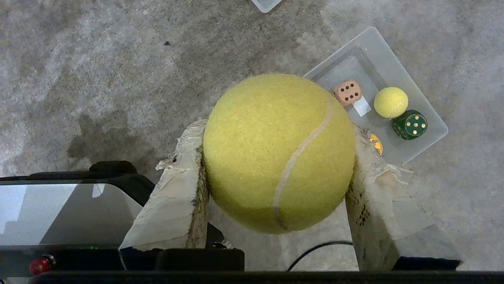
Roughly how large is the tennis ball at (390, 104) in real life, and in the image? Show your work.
True size: about 6.4 cm
Edge pixels: (390, 87), (390, 118)
Size in the image = 118 - 87 = 31 px
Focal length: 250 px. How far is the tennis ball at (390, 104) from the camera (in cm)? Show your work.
Depth = focal length * true size / size in the image = 250 * 6.4 / 31 = 51.6 cm
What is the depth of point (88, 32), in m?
0.603
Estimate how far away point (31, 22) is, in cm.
60.8
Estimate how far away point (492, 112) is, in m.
0.568
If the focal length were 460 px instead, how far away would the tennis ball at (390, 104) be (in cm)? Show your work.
Depth = focal length * true size / size in the image = 460 * 6.4 / 31 = 95.0 cm
